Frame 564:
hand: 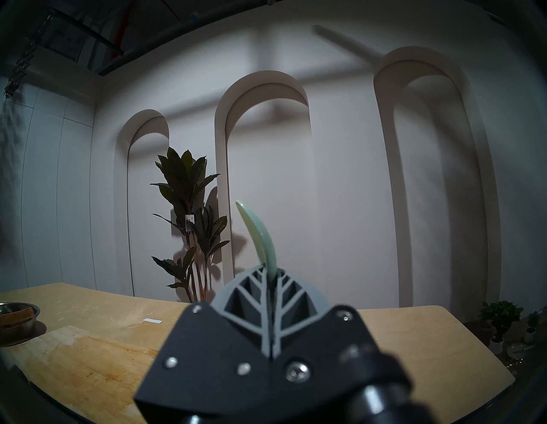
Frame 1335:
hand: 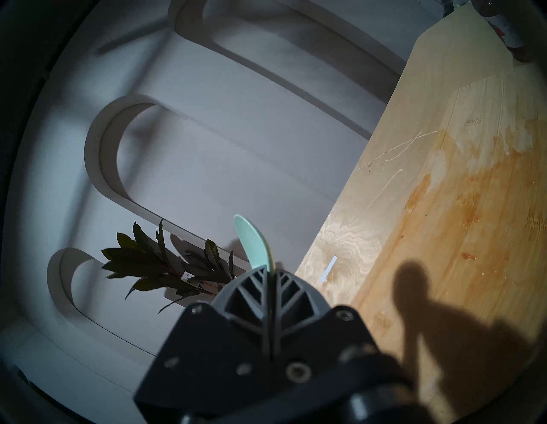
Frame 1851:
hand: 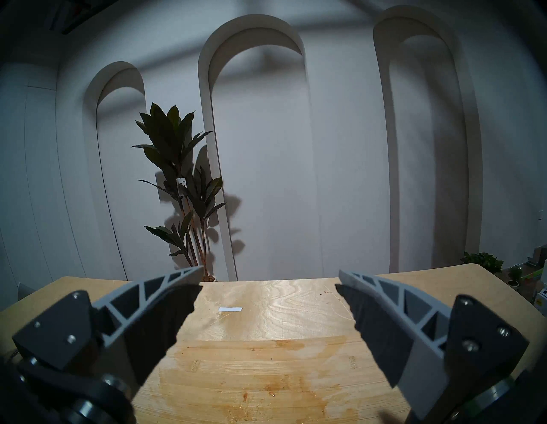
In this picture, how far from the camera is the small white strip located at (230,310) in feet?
1.2 ft
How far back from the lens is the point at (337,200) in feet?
4.9 ft
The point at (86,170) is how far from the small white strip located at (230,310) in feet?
7.3 ft
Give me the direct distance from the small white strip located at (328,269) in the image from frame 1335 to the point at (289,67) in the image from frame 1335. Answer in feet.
5.8 ft
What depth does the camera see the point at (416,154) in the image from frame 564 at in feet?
4.8 ft
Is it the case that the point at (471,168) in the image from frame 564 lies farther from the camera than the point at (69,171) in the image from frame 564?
no
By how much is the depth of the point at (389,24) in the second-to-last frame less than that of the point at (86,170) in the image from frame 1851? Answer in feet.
1.1 ft
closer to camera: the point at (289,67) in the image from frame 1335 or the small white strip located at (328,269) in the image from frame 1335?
the small white strip located at (328,269) in the image from frame 1335
